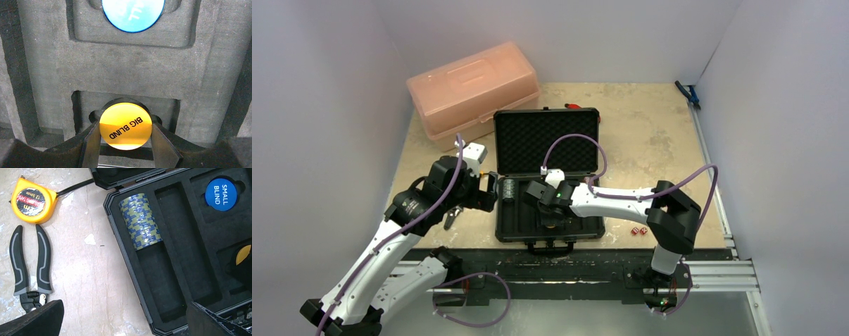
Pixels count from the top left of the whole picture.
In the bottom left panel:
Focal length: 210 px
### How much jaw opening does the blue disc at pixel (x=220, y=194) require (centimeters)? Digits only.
4.9

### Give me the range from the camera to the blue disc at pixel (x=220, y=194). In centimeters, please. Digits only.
31.1

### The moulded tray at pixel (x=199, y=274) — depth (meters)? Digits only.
0.314

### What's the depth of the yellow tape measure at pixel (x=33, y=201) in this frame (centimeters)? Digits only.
30.3

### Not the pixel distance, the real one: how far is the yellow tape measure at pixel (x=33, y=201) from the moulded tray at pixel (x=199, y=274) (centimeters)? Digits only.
26.3

